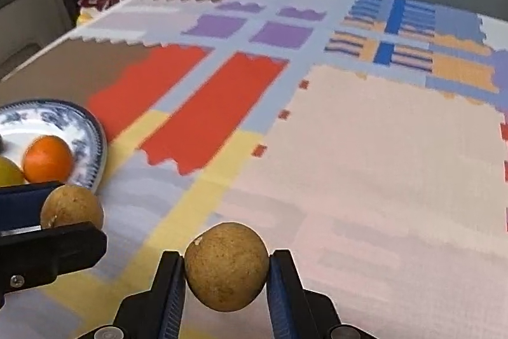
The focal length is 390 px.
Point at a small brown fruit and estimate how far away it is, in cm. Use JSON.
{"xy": [227, 259], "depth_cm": 10.5}
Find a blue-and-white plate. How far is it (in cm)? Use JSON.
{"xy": [20, 122], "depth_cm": 33.5}
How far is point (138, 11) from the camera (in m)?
0.550
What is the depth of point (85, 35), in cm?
50.0
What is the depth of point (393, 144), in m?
0.275
